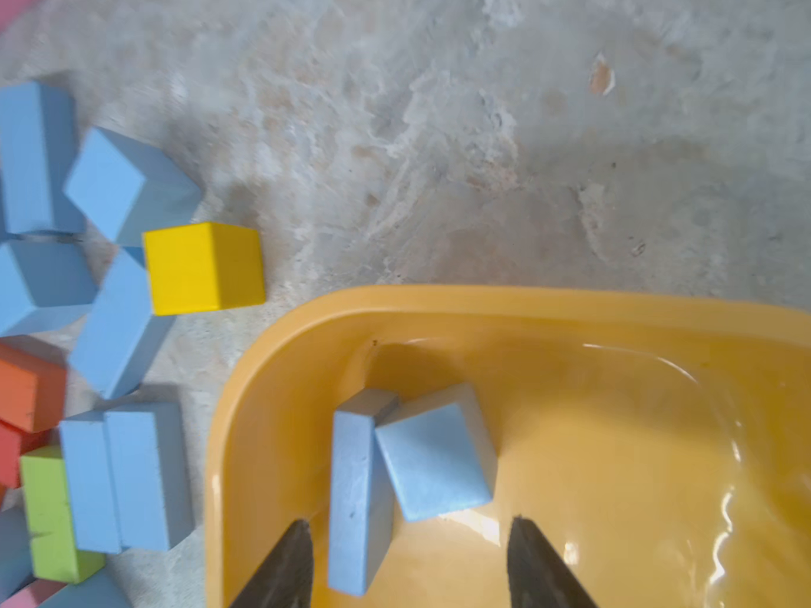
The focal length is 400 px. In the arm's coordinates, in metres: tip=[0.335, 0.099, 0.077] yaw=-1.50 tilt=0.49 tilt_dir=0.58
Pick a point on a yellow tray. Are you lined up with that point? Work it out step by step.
Yellow tray: pixel (229, 426)
Spot straight below the gripper: (436, 480)
Gap right in the picture ≈ -0.049 m
Gap up in the picture ≈ 0.021 m
Picture right, in the arm's axes = (cos(yaw), sin(yaw)) = (cos(-1.50), sin(-1.50)) = (0.071, -0.997)
Picture up, in the arm's axes = (-sin(yaw), cos(yaw)) = (0.997, 0.071)
Move = gap right × picture right + gap up × picture up = -0.049 × (0.071, -0.997) + 0.021 × (0.997, 0.071) = (0.017, 0.050) m
New position = tip + move = (0.335, 0.099) + (0.017, 0.050) = (0.352, 0.149) m
Distance to move = √(0.017² + 0.050²) = 0.053 m
Lined up (within 0.02 m)? 0.053 ≥ 0.02, so no
